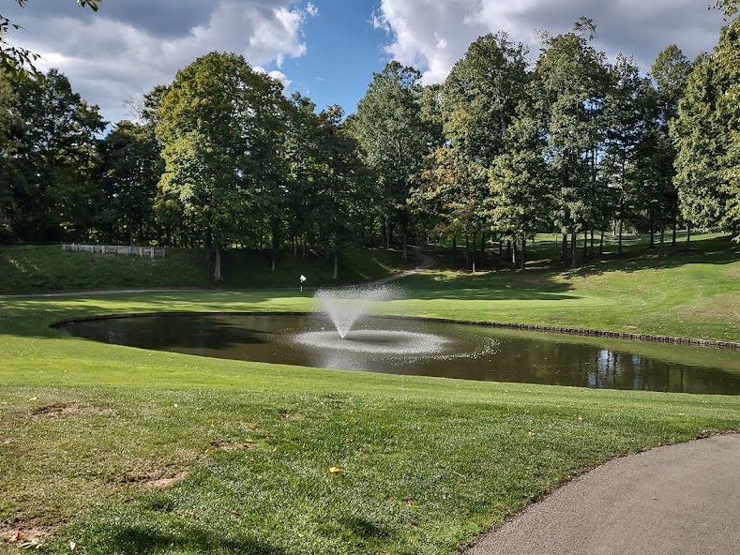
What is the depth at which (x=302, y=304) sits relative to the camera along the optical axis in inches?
1435

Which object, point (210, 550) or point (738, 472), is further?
point (738, 472)

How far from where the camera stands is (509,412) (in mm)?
10069

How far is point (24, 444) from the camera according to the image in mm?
6380

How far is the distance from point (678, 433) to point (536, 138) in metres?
47.6

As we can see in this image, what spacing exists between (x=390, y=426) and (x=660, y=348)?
2137cm

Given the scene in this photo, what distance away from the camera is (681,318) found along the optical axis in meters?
30.4

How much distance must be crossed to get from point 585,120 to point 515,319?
2754 cm

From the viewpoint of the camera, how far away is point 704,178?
41475 millimetres

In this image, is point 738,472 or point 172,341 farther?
point 172,341

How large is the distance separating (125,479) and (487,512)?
3579mm

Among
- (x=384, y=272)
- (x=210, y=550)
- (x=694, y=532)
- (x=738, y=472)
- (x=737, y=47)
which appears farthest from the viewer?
(x=384, y=272)

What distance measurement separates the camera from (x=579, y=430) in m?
8.92

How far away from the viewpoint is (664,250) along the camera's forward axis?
178 feet

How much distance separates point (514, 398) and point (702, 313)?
2399 centimetres

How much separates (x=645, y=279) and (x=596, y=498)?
4171 centimetres

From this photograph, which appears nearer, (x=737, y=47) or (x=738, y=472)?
(x=738, y=472)

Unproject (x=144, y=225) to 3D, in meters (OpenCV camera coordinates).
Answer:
(-24.41, -5.65, 65.20)

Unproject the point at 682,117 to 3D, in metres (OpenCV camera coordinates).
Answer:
(25.18, -12.89, 45.80)

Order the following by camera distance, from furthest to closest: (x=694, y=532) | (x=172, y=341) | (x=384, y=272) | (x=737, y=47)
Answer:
(x=384, y=272), (x=172, y=341), (x=737, y=47), (x=694, y=532)

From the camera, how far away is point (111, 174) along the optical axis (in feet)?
180

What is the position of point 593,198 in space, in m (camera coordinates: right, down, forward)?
(19.60, -6.95, 50.16)

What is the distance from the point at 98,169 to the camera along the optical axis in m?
57.1
